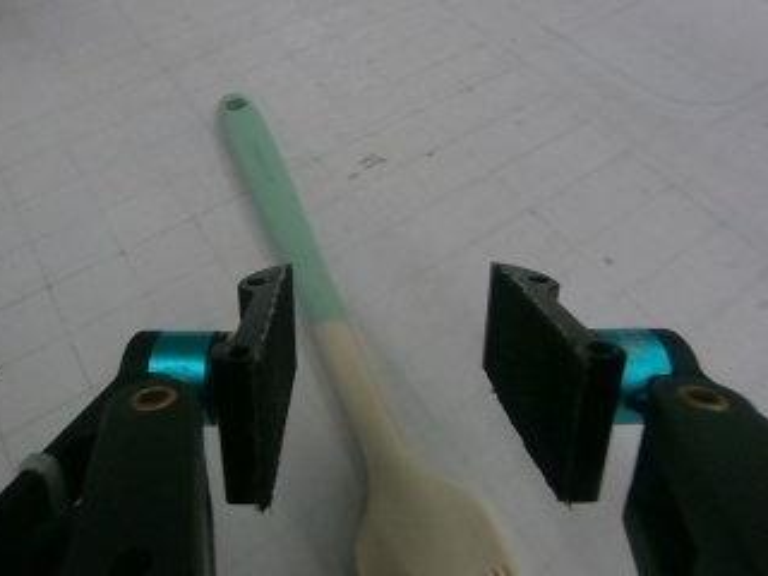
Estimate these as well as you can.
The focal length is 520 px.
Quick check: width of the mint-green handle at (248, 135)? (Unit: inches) 0.5
